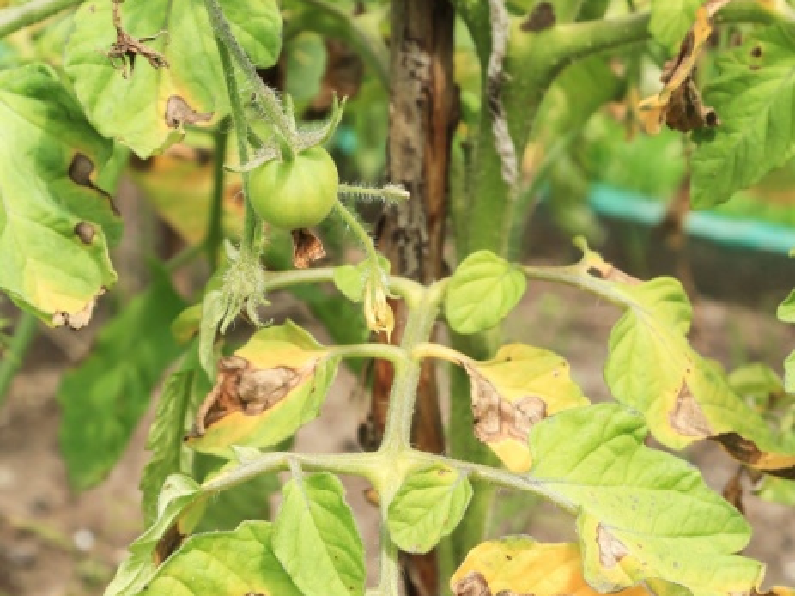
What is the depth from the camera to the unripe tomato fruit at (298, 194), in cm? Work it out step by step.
Edge pixels: (247, 188), (339, 188)
Physical size across the line of sight ≈ 2.9 cm
Size in pixels = 339 - 247 = 92 px
Focal length ≈ 3800 px
Depth = focal length * physical size / size in pixels = 3800 * 2.9 / 92 = 119.8 cm
